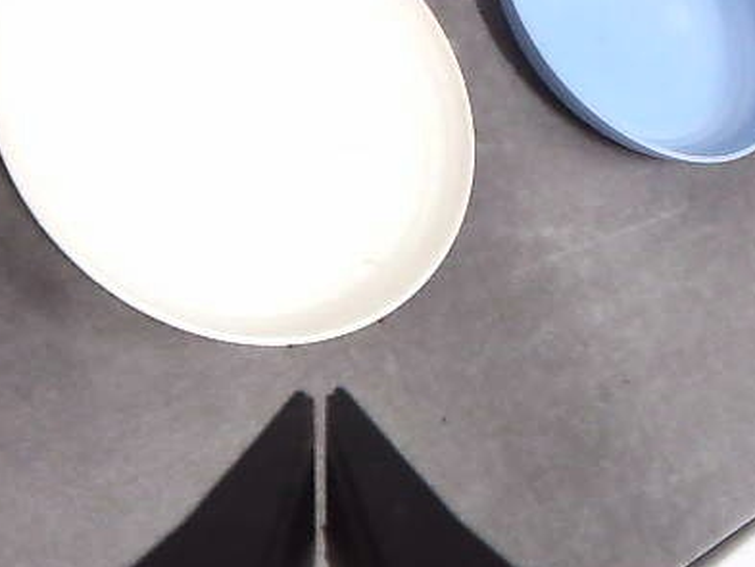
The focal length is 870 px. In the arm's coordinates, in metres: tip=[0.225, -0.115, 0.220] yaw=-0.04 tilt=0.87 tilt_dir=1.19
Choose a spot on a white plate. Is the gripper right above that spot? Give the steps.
White plate: pixel (227, 104)
Where the gripper would land: (104, 540)
Gap right in the picture: about 0.030 m
Gap up in the picture: about 0.169 m
Picture right, in the arm's axes = (cos(yaw), sin(yaw)) = (cos(-0.04), sin(-0.04)) = (0.999, -0.040)
Picture up, in the arm's axes = (-sin(yaw), cos(yaw)) = (0.040, 0.999)
Move = gap right * picture right + gap up * picture up = 0.030 * (0.999, -0.040) + 0.169 * (0.040, 0.999) = (0.037, 0.168) m
Target = tip + move = (0.225, -0.115) + (0.037, 0.168) = (0.262, 0.053) m
Length of the move = sqrt(0.037^2 + 0.168^2) = 0.172 m
Lined up (within 0.02 m)? 0.172 >= 0.02, so no
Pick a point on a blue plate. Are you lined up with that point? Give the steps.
Blue plate: pixel (642, 4)
Where the gripper would land: (104, 540)
Gap right in the picture: about 0.271 m
Gap up in the picture: about 0.293 m
Picture right, in the arm's axes = (cos(yaw), sin(yaw)) = (cos(-0.04), sin(-0.04)) = (0.999, -0.040)
Picture up, in the arm's axes = (-sin(yaw), cos(yaw)) = (0.040, 0.999)
Move = gap right * picture right + gap up * picture up = 0.271 * (0.999, -0.040) + 0.293 * (0.040, 0.999) = (0.282, 0.282) m
Target = tip + move = (0.225, -0.115) + (0.282, 0.282) = (0.507, 0.167) m
Length of the move = sqrt(0.282^2 + 0.282^2) = 0.399 m
Lined up (within 0.02 m)? 0.399 >= 0.02, so no
